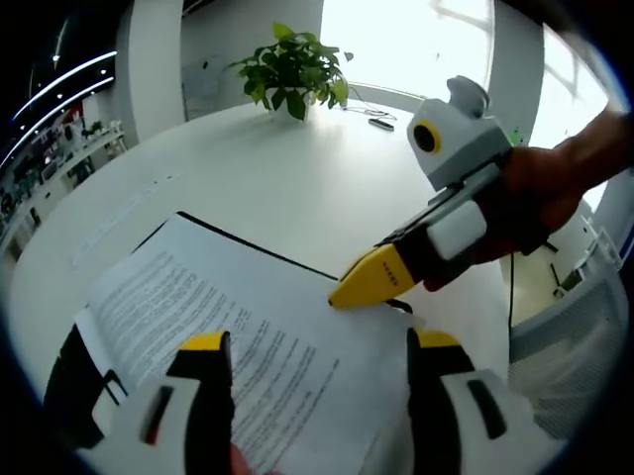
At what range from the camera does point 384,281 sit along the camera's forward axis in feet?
0.343

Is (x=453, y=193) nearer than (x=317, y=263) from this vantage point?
Yes

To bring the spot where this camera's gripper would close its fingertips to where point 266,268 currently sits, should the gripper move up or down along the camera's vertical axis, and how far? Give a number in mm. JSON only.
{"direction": "up", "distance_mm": 30}

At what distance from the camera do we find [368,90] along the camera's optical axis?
1.694m

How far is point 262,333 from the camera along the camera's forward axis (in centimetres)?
14.2

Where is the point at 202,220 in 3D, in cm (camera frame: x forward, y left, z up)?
(24.3, 15.3, 2.3)

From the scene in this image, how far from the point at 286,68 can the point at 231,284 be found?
62.6 centimetres

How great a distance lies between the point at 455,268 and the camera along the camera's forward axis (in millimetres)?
120

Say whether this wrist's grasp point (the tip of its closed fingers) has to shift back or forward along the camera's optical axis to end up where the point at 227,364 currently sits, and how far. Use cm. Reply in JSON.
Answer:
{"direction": "back", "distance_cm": 3.6}

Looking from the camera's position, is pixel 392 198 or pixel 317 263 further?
pixel 392 198

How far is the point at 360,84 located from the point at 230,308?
2276mm

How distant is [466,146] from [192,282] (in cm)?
24.7

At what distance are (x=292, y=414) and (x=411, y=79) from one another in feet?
7.844

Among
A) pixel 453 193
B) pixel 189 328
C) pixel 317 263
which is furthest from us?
pixel 317 263

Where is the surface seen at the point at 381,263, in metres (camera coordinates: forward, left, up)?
(0.104, -0.032, -0.013)

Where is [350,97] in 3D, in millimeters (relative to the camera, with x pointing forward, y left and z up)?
(1798, -316, 1452)

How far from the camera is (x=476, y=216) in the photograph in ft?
0.268

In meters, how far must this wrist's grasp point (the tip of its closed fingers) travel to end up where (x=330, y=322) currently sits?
0.037

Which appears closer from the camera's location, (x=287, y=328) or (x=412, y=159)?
(x=287, y=328)

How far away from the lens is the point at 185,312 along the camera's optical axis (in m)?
0.145

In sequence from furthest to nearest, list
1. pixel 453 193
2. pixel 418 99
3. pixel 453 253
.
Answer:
pixel 418 99 → pixel 453 193 → pixel 453 253

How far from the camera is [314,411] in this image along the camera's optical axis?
10.2 cm

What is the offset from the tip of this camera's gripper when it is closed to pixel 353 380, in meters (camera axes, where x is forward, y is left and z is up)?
(0.003, -0.019, -0.040)

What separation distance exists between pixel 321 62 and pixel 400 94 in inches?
63.92

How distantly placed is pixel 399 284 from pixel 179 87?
10.082ft

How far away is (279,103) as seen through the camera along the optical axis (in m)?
0.533

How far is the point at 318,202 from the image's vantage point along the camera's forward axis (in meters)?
0.284
